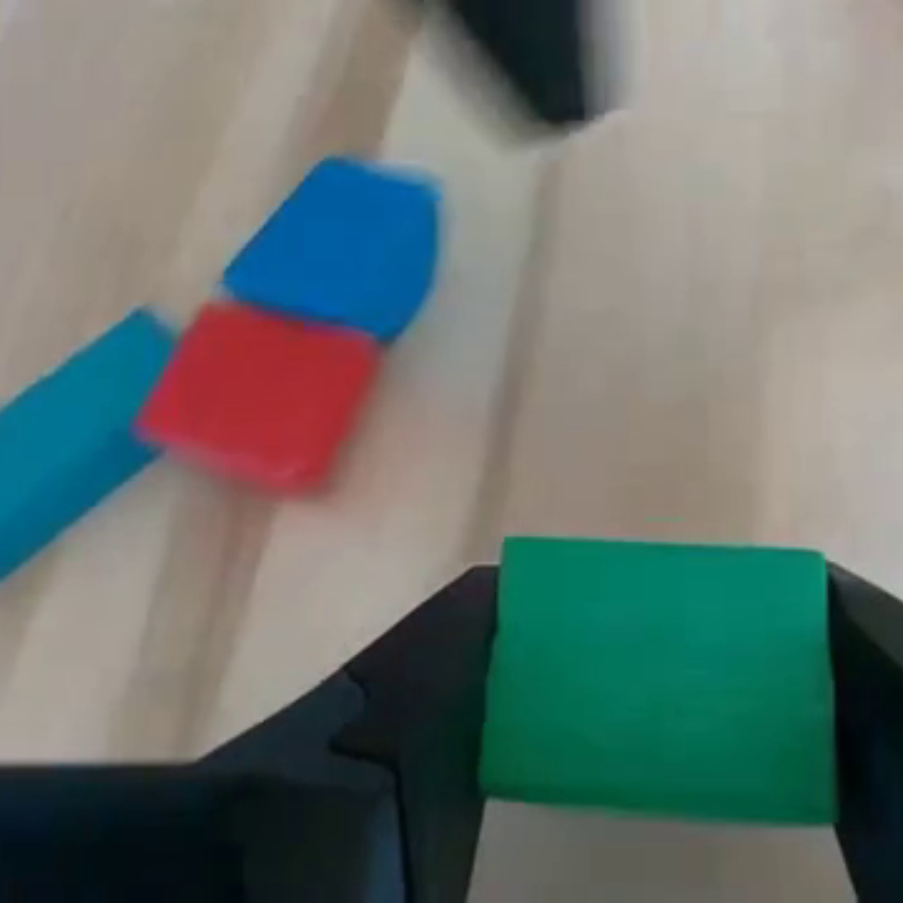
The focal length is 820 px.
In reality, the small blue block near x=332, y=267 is 1.3 inches wide.
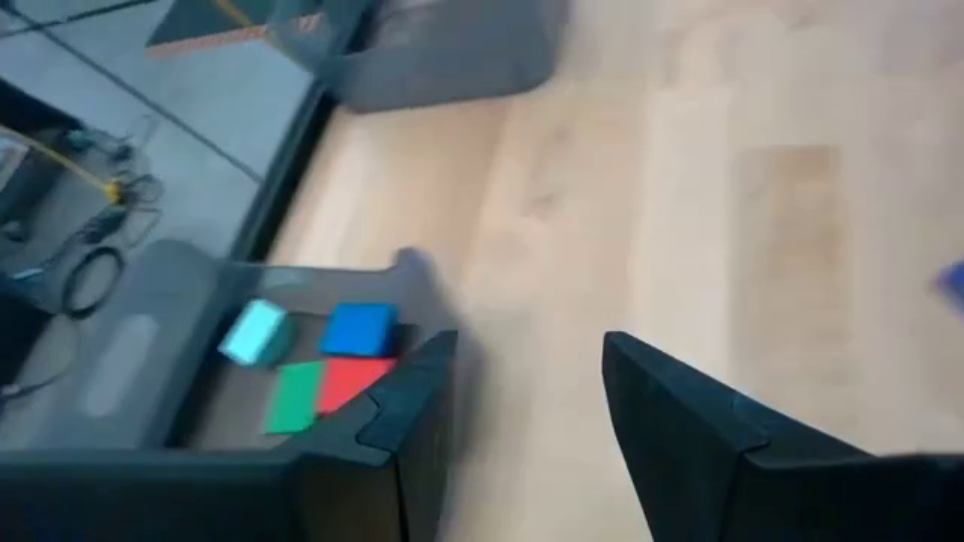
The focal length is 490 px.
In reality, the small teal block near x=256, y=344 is 1.3 inches wide.
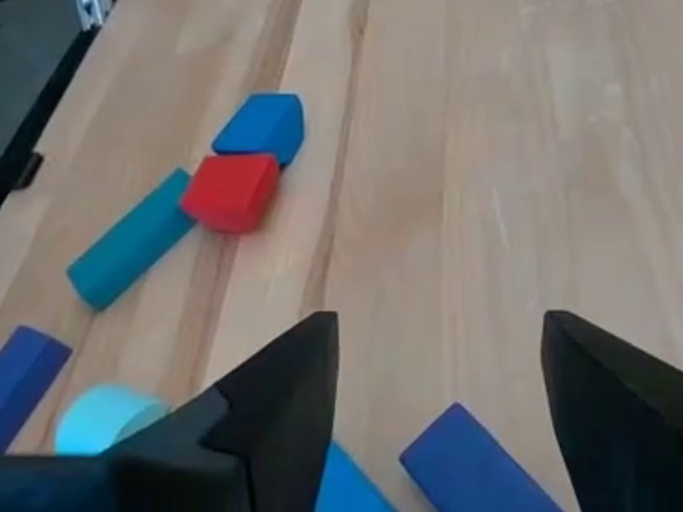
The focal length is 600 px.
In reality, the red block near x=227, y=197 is 1.6 inches wide.
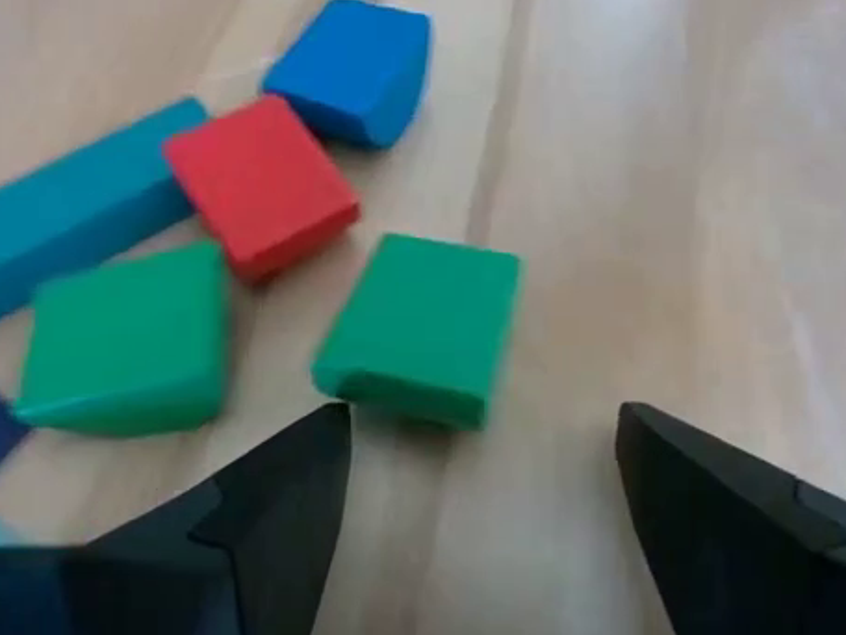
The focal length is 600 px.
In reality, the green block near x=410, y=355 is 1.2 inches wide.
